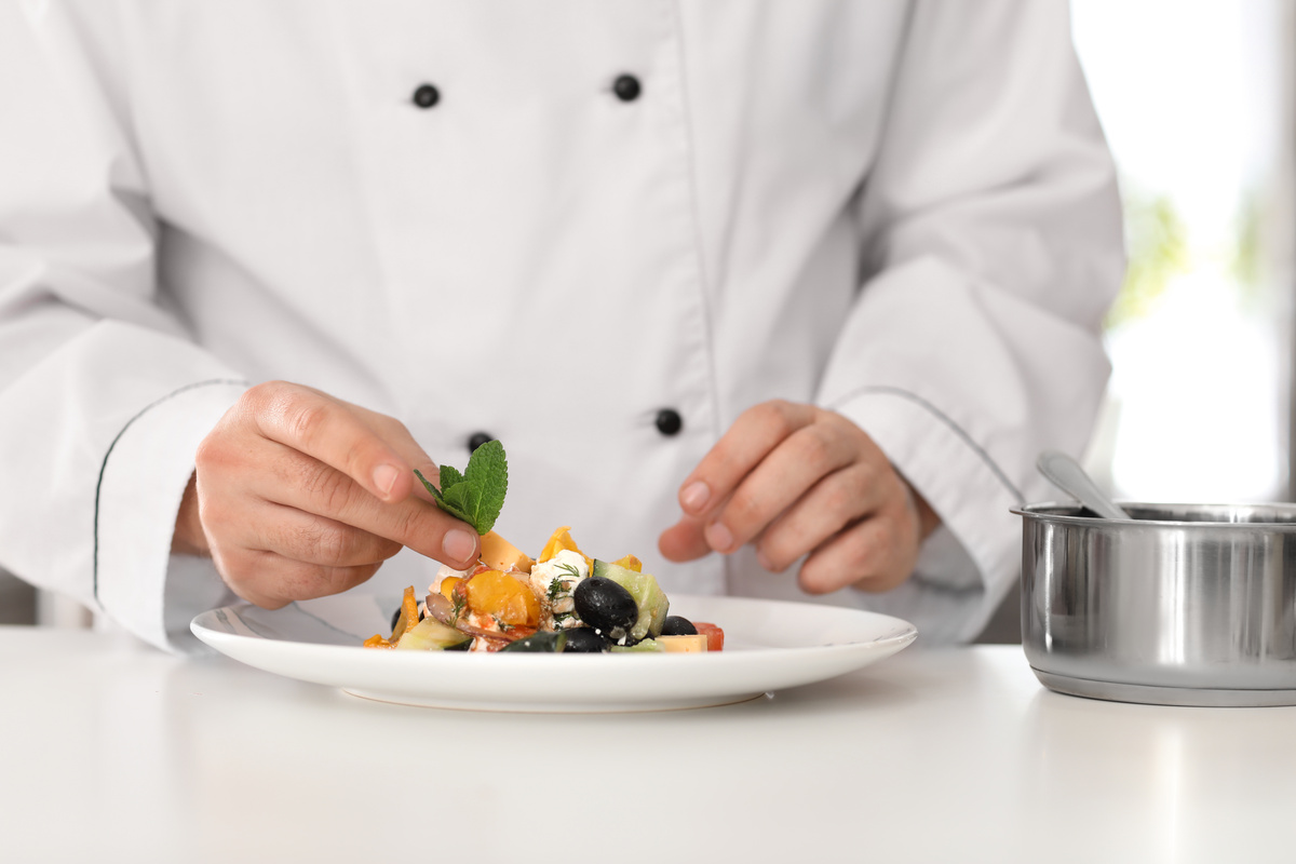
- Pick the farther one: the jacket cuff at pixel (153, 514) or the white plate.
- The jacket cuff.
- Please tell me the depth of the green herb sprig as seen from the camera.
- Roughly 0.667 m.
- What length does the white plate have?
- Roughly 0.246 m.
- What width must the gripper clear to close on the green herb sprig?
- Roughly 0.032 m.
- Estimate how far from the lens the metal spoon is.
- Roughly 0.723 m.
